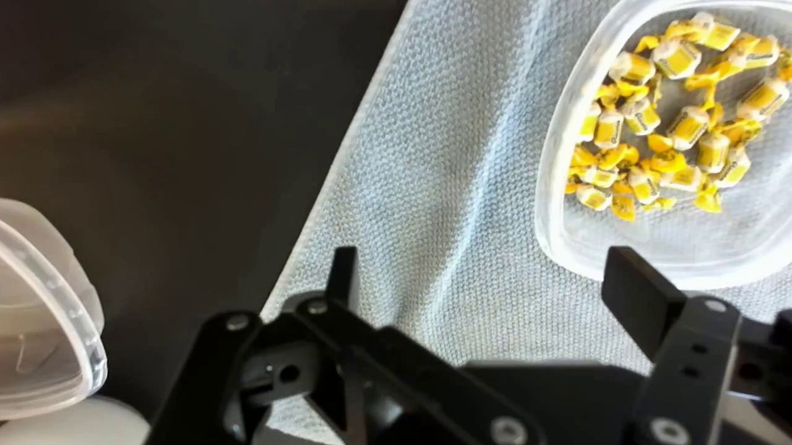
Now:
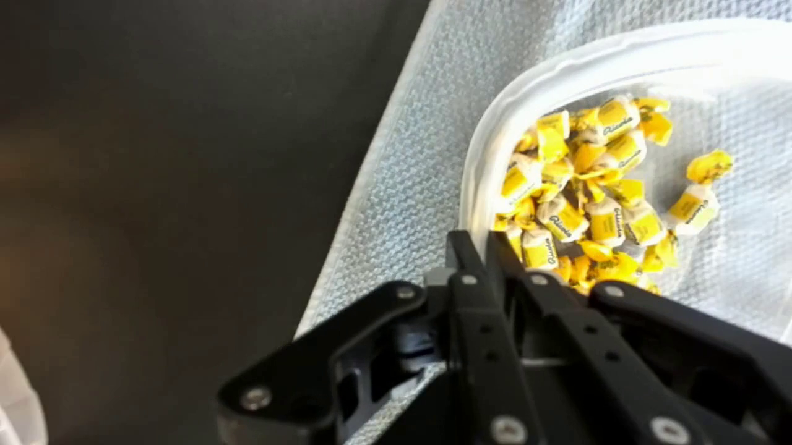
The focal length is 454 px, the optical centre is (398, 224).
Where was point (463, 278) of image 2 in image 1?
on the gripper
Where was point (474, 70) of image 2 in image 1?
[437, 64]
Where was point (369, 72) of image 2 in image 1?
[354, 60]
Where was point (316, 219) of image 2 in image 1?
[311, 169]
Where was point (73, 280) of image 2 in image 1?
[125, 205]
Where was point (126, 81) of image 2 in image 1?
[161, 58]
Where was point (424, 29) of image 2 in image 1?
[399, 29]
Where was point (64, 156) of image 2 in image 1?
[115, 113]
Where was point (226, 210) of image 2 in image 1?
[241, 159]
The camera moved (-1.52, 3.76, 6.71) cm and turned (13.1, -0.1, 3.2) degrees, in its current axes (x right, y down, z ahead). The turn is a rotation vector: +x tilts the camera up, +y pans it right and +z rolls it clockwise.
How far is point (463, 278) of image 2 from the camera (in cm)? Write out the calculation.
Same point in image 1: it moves with the camera, so can't triangulate
Depth by eye ≈ 12.8 cm
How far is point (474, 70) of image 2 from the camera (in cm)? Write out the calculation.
Same point in image 1: (437, 64)
Lens distortion: small
Corrected for the turn = (437, 64) rotated by (-13.1, 0.1, -3.2) degrees = (430, 172)
Disparity in y = 172 - 70 = 102 px
Pixels from centre = 172 - 224 = -52 px
Depth = (focal length × move down - pixels from centre × move ahead) / disparity = (454 × 3.76 - (-52) × 6.71) / 102 = (1707.04 - (-348.92)) / 102 = 2055.96 / 102 = 20.2 cm
